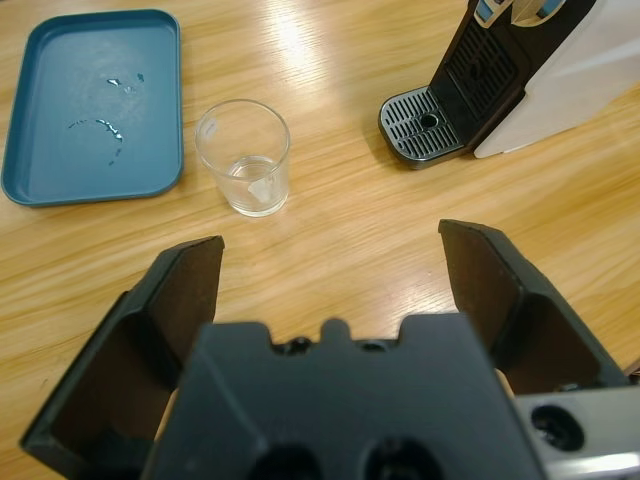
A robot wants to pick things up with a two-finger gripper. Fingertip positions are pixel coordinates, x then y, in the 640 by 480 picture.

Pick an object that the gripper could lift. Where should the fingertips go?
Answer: [[191, 156], [294, 137]]

